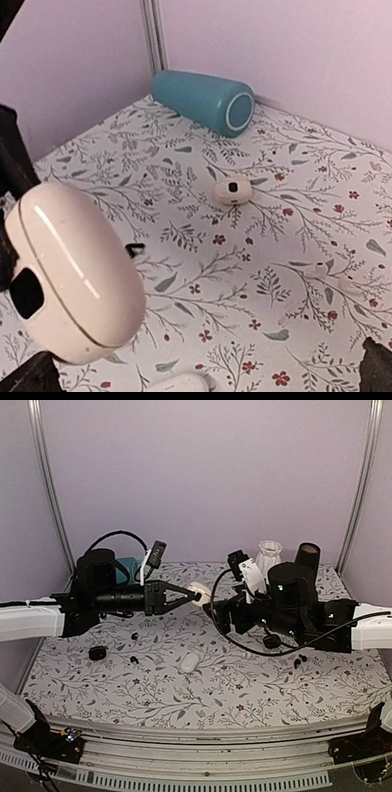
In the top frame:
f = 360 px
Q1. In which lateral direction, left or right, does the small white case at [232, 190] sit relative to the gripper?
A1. right

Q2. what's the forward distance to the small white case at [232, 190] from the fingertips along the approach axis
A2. about 15.5 in

